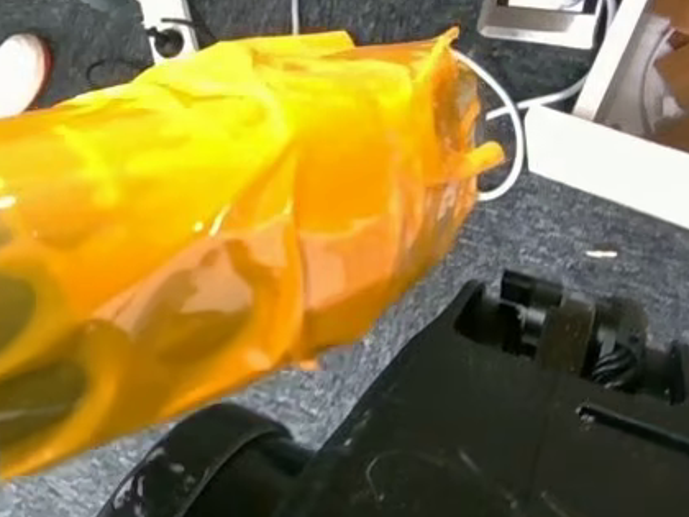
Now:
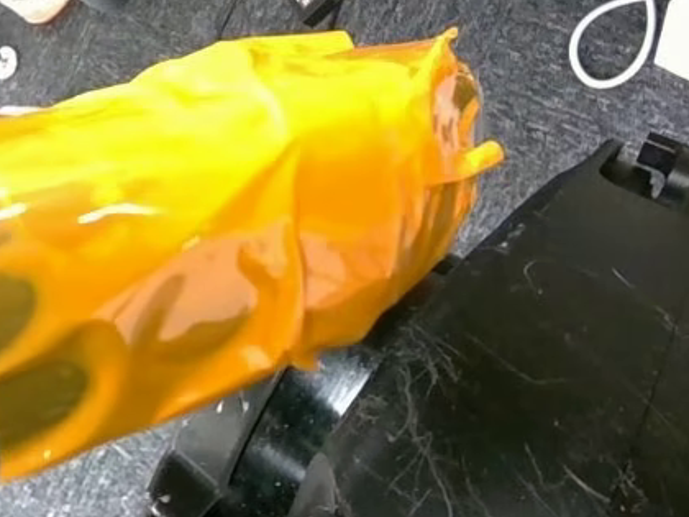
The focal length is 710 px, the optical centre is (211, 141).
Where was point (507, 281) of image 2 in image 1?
[349, 489]
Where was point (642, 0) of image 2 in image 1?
[507, 113]
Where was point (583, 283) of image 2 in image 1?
[428, 475]
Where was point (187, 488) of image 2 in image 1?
out of view
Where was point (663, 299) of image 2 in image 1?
[511, 480]
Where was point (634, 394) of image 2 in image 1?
out of view
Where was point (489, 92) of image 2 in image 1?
hidden
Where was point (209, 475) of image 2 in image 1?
out of view
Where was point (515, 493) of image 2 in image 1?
out of view
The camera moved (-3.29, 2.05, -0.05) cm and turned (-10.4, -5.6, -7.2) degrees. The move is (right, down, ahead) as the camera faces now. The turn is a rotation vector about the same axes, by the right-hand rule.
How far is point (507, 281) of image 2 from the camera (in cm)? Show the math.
Match in image 1: (349, 489)
Lens distortion: small
With the camera's turn undone = (349, 489) rotated by (10.4, 5.6, 7.2) degrees = (375, 364)
Shift in x = 375 - 507 = -132 px
Pixels from centre = 375 - 211 = 164 px
Depth = (focal length * move right - pixels from centre * move ahead) / shift = (710 * (-3.29) - 164 * (-0.05)) / (-132) = (-2335.9 - (-8.2)) / (-132) = -2327.7 / (-132) = 17.6 cm
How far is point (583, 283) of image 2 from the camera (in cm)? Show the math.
Match in image 1: (428, 475)
Lens distortion: small
With the camera's turn undone = (428, 475) rotated by (10.4, 5.6, 7.2) degrees = (454, 364)
Shift in x = 454 - 583 = -129 px
Pixels from centre = 454 - 211 = 243 px
Depth = (focal length * move right - pixels from centre * move ahead) / shift = (710 * (-3.29) - 243 * (-0.05)) / (-129) = (-2335.9 - (-12.15)) / (-129) = -2323.75 / (-129) = 18.0 cm
